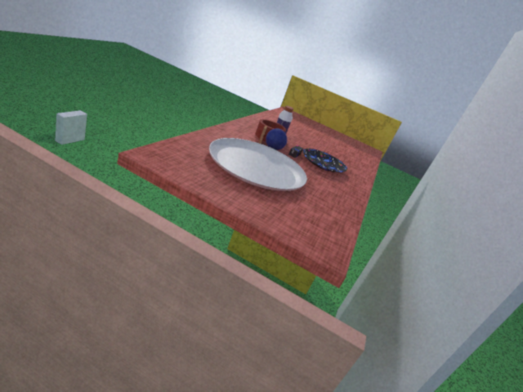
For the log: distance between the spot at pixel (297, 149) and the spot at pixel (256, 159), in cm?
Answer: 19.2 centimetres
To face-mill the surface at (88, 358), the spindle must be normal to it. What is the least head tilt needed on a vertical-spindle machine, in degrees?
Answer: 90°
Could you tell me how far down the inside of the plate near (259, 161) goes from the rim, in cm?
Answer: 1.7 centimetres
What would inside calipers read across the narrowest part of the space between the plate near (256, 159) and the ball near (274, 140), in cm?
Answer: 2.2 centimetres
